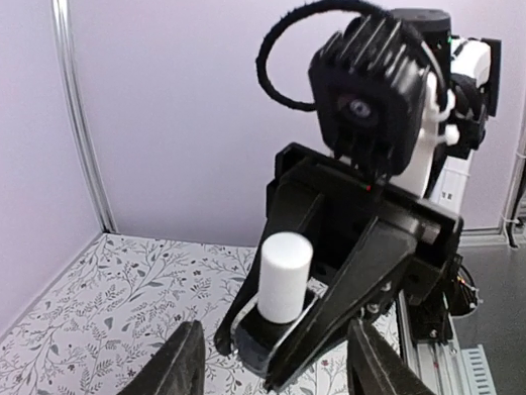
<question>Does the white cylindrical cap at [288, 253] fit in 30 mm of space side to side? Reply YES or NO.</question>
<answer>YES</answer>
<question>Range to the white cylindrical cap at [288, 253]? Use millimeters. Just the number.</question>
<answer>102</answer>
